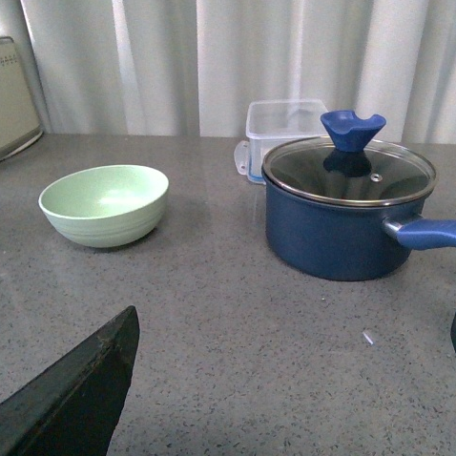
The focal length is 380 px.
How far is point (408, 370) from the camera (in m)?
0.280
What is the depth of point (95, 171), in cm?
46.6
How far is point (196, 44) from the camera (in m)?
0.675
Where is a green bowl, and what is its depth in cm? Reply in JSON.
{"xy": [102, 207], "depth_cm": 47.2}
